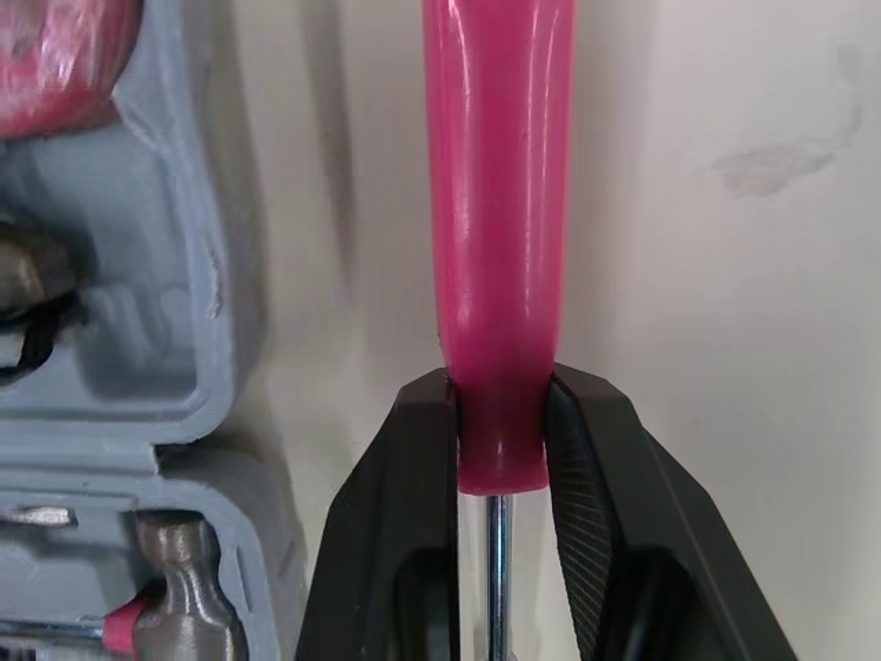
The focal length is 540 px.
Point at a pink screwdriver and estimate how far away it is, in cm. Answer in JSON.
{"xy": [499, 208], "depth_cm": 8.0}
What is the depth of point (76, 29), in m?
0.075
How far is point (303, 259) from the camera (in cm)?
10.5
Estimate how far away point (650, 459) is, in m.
0.069
